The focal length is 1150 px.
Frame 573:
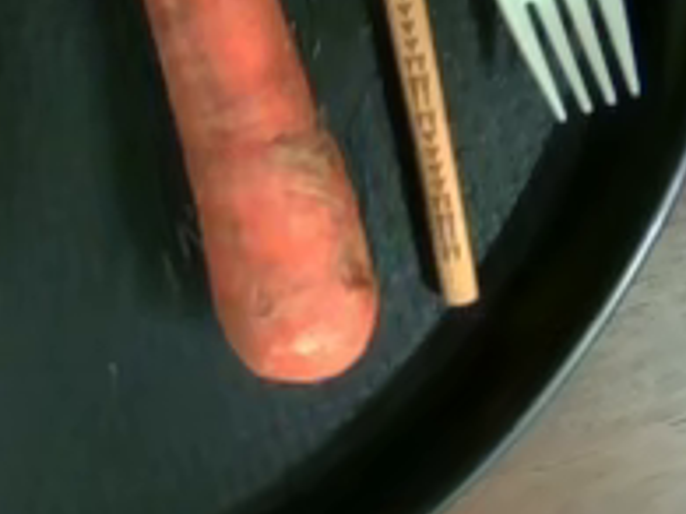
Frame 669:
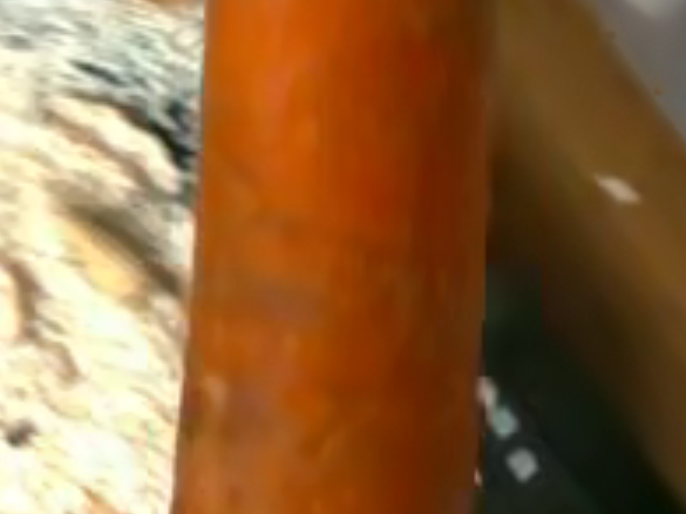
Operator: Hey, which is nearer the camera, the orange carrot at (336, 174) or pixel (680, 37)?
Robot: The orange carrot at (336, 174) is nearer.
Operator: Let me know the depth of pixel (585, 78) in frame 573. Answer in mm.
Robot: Close to 234 millimeters.
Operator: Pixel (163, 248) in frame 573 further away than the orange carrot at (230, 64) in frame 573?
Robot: Yes
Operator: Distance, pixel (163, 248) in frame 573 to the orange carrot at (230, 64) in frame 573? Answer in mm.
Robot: ~50 millimeters
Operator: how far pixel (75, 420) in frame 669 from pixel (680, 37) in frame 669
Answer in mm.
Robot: Best guess: 168 millimeters.
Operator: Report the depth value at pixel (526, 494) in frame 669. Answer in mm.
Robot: Roughly 263 millimeters.
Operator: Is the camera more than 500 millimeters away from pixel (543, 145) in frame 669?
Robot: No
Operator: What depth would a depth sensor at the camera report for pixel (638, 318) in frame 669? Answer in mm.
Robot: 271 millimeters, roughly.
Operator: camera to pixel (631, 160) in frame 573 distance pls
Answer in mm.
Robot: The camera is 234 millimeters from pixel (631, 160) in frame 573.
